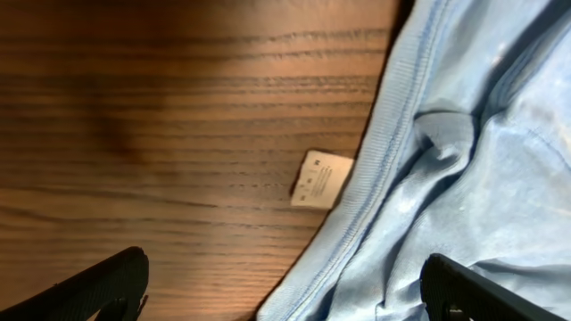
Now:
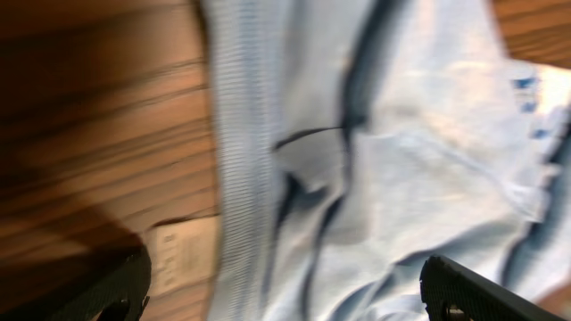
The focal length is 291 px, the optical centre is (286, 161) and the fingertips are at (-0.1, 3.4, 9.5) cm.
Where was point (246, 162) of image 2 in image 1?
[391, 121]
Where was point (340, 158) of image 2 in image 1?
[470, 138]
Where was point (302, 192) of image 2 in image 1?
[429, 157]
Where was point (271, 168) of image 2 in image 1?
[406, 132]
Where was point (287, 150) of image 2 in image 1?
[424, 120]
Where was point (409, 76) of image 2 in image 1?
[554, 83]
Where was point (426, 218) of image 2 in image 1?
[530, 222]
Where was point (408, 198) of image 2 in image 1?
[518, 196]
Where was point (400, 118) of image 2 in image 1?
[535, 117]
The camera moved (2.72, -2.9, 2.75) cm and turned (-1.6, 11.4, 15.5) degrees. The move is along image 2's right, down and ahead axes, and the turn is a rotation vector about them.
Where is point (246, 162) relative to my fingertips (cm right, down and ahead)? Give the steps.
In image 1: (391, 121)
Lens distortion: small
Without the rotation = (391, 121) rotated by (1.6, -11.4, -15.5) degrees = (315, 97)
Disparity in x = 315 − 246 = 69 px
Pixels from centre = 315 − 286 = 29 px
Depth = (focal length × move right − pixels from centre × move ahead) / disparity = (291 × 2.72 − 29 × 2.75) / 69 = (791.52 − 79.75) / 69 = 711.77 / 69 = 10.3 cm
Right of the camera = (x − centre x) × depth / focal length = (246 − 286) × 10.3 / 291 = -1.4 cm
Down from the camera = (y − centre y) × depth / focal length = (162 − 161) × 10.3 / 291 = 0.0 cm
From the fingertips = (right, down, depth) − fingertips = (-1.4, 0.0, 10.3) − (-0.1, 3.4, 9.5) = (-1.3, -3.4, 0.8) cm
Between the fingers? no
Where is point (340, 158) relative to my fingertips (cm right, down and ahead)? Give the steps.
In image 1: (470, 138)
Lens distortion: small
Without the rotation = (470, 138) rotated by (1.6, -11.4, -15.5) degrees = (386, 96)
Disparity in y = 96 − 158 = -62 px
Pixels from centre = 96 − 161 = -65 px
Depth = (focal length × move down − pixels from centre × move ahead) / disparity = (291 × (-2.9) − (-65) × 2.75) / (-62) = (-843.9 − (-178.75)) / (-62) = -665.15 / (-62) = 10.7 cm
Right of the camera = (x − centre x) × depth / focal length = (340 − 286) × 10.7 / 291 = 2.0 cm
Down from the camera = (y − centre y) × depth / focal length = (158 − 161) × 10.7 / 291 = -0.1 cm
From the fingertips = (right, down, depth) − fingertips = (2.0, -0.1, 10.7) − (-0.1, 3.4, 9.5) = (2.1, -3.5, 1.2) cm
Between the fingers? no
